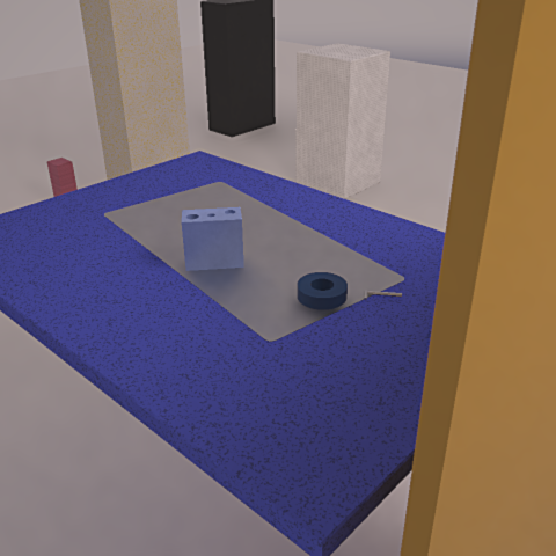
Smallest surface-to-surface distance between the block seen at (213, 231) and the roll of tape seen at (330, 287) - 10.5 cm
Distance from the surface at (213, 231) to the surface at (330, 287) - 18.7 cm
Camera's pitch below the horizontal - 30 deg
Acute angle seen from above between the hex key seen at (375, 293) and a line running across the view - 9 deg
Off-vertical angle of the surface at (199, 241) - 0 deg
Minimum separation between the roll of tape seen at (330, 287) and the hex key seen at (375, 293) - 2.3 cm
